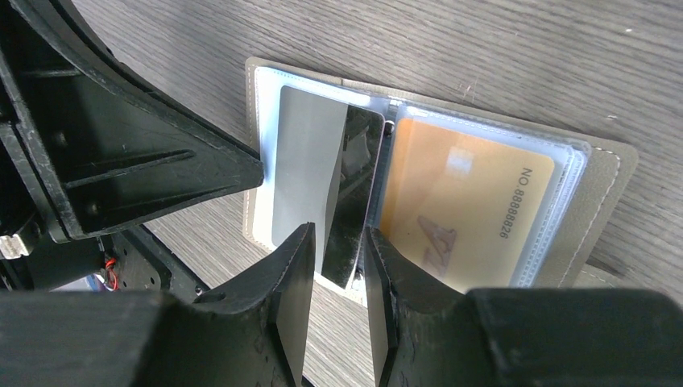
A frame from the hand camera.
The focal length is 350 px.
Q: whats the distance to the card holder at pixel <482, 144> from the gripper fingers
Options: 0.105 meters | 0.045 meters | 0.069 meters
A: 0.069 meters
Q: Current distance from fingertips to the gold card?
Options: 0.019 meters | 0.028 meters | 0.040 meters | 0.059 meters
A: 0.059 meters
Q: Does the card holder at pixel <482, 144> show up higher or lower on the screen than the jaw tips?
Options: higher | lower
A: higher
